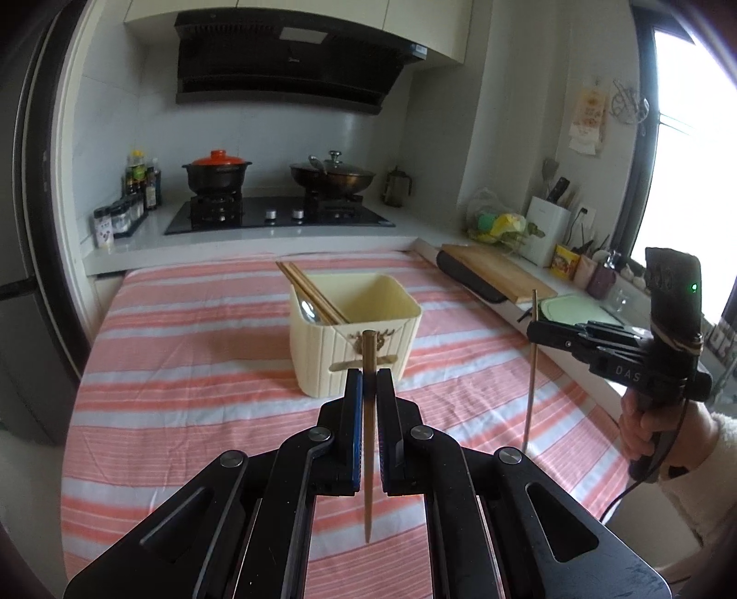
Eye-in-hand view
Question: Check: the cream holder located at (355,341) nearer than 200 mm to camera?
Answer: no

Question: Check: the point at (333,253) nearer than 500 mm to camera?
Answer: no

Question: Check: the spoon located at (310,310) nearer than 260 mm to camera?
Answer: no

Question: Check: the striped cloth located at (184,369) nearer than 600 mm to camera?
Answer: yes

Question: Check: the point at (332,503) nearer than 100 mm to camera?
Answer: no

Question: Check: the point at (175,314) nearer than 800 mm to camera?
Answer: yes

